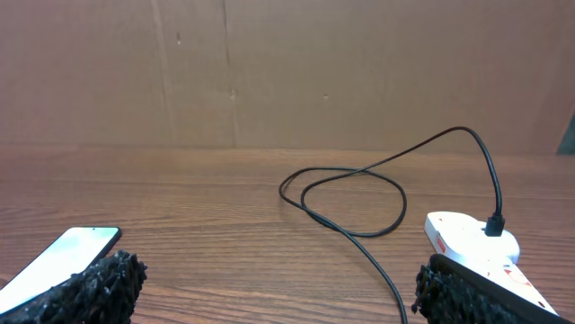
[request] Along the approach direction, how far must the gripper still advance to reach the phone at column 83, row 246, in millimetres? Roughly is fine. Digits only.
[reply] 209
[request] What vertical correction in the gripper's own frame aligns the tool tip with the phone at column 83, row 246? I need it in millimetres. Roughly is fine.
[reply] down 174
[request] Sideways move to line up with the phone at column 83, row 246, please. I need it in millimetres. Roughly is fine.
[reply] left 252
